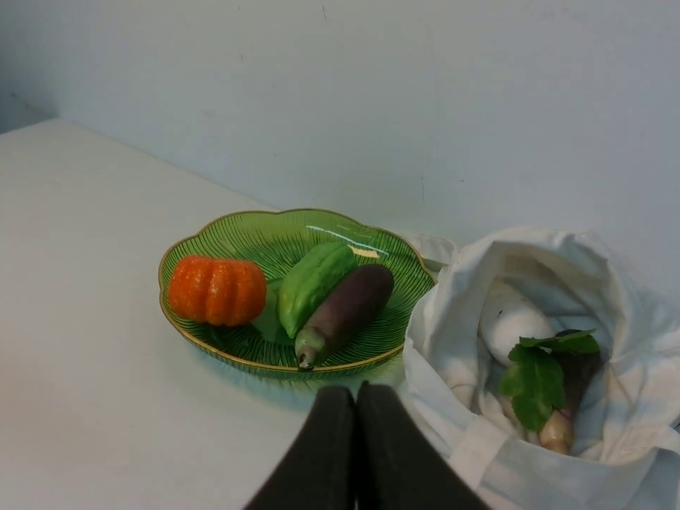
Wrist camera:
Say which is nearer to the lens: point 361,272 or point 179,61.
point 361,272
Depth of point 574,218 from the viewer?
approximately 53.2 cm
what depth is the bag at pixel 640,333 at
approximately 47.2 cm
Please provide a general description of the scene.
A green dish with a scalloped rim rests on a pale surface and contains several items resembling vegetables. To its right is an open white cloth bag with further produce-like items inside. A plain, light-coloured wall stands behind them, and dark gripper fingers are visible at the bottom edge.
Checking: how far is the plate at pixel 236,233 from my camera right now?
approximately 55.6 cm
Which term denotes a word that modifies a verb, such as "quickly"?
A word that modifies a verb is called an adverb.
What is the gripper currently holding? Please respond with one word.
Nothing
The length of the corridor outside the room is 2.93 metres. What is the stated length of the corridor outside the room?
The stated length of the corridor is 2.93 metres.
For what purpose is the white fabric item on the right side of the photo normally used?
It is normally used for carrying or storing goods such as groceries.
